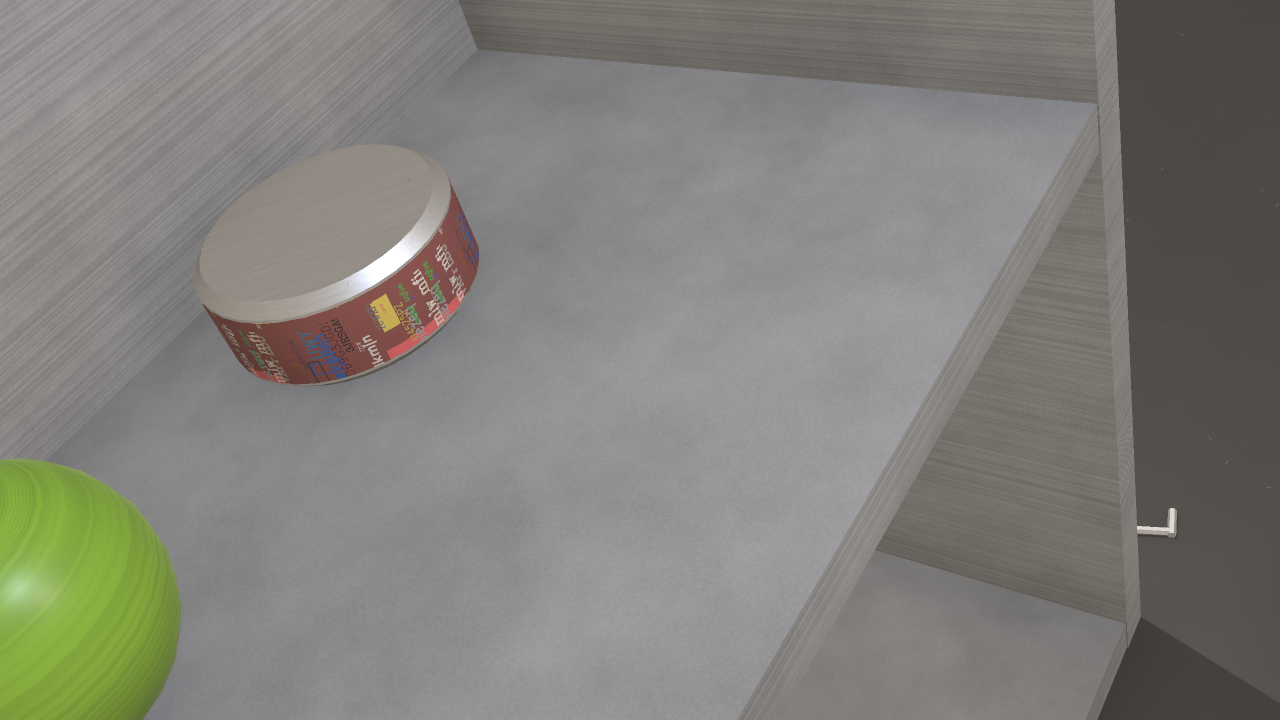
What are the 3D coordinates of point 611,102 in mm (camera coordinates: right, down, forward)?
(-10, -93, 492)

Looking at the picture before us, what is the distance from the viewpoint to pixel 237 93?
458 millimetres

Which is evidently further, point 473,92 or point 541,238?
point 473,92

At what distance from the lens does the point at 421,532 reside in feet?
1.17

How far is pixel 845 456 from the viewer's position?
337mm

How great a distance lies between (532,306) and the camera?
1.364 feet

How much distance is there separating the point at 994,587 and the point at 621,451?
1.046 ft

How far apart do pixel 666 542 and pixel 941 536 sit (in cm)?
31.4

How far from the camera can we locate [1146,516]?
646 mm

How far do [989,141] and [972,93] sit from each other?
28mm

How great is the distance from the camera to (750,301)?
15.34 inches

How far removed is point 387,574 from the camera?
349 millimetres

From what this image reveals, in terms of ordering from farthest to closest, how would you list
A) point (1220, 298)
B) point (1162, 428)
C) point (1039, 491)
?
point (1220, 298) > point (1162, 428) > point (1039, 491)

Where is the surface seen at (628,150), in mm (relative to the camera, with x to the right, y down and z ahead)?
(-4, -72, 465)

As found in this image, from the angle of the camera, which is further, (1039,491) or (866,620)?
(866,620)

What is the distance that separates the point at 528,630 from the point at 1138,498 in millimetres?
426

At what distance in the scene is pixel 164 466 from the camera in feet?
1.33
